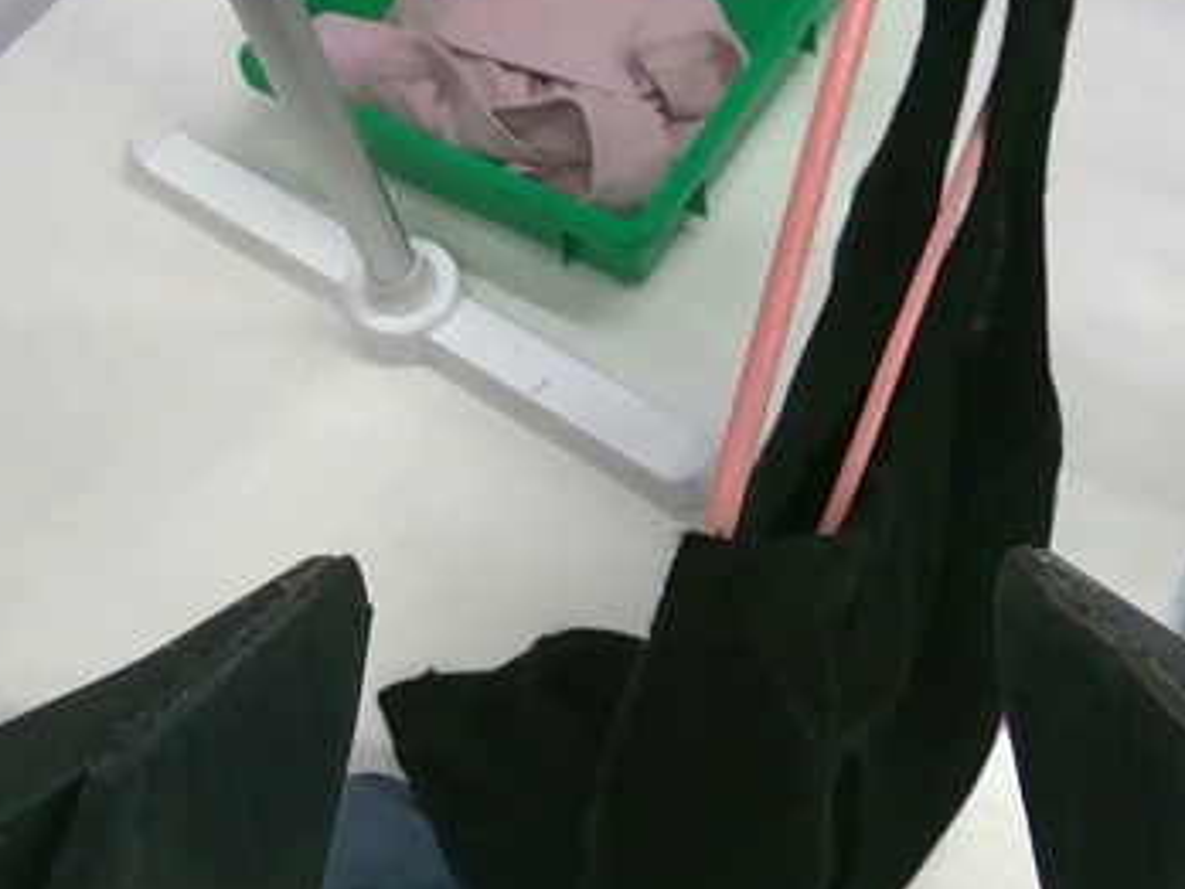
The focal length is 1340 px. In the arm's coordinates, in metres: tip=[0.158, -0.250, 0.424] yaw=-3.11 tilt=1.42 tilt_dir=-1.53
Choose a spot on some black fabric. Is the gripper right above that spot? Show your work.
Black fabric: pixel (631, 802)
Going straight down, the gripper lands at: (714, 817)
Offset right in the picture: about -0.014 m
Offset up in the picture: about 0.001 m
Picture right, in the arm's axes = (cos(yaw), sin(yaw)) = (cos(-3.11), sin(-3.11)) = (-1.000, -0.032)
Picture up, in the arm's axes = (-sin(yaw), cos(yaw)) = (0.032, -1.000)
Move = offset right * picture right + offset up * picture up = -0.014 * (-1.000, -0.032) + 0.001 * (0.032, -1.000) = (0.014, -0.001) m
New position = tip + move = (0.158, -0.250) + (0.014, -0.001) = (0.172, -0.251) m
Distance to move = sqrt(0.014^2 + (-0.001)^2) = 0.014 m
Lined up (within 0.02 m)? 0.014 < 0.02, so yes
